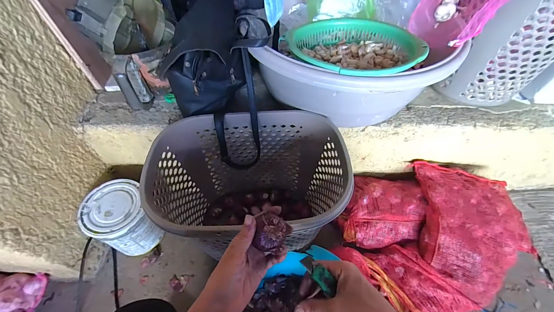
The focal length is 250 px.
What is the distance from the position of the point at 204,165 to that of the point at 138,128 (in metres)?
0.207

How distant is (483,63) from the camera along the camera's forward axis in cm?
63.5

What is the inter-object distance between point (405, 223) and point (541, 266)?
497 mm

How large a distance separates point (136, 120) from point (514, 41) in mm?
971

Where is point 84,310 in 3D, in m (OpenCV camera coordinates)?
(-0.554, 0.443, 0.707)

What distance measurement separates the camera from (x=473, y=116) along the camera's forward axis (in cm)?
73.1

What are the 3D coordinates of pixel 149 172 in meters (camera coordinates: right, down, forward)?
(-0.277, 0.037, 0.537)

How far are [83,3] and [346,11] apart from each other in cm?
66.9

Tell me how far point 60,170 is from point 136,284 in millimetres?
402

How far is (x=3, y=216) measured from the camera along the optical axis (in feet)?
1.667

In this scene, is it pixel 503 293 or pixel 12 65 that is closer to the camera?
pixel 12 65

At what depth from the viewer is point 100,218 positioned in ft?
2.228

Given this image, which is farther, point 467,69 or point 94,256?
point 94,256

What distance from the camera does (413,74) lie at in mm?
502

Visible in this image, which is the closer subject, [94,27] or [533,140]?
[94,27]

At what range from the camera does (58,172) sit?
0.635 metres

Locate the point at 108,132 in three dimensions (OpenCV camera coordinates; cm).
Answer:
(-47.5, -6.7, 69.6)

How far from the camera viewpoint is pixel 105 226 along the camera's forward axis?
0.672m

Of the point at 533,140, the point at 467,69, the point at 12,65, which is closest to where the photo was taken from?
the point at 12,65

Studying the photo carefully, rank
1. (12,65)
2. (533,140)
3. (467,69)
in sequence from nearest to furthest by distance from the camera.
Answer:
(12,65)
(467,69)
(533,140)

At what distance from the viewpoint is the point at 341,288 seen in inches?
12.46

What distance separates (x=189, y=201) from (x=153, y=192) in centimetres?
22.4

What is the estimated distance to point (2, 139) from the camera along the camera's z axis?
1.652 feet
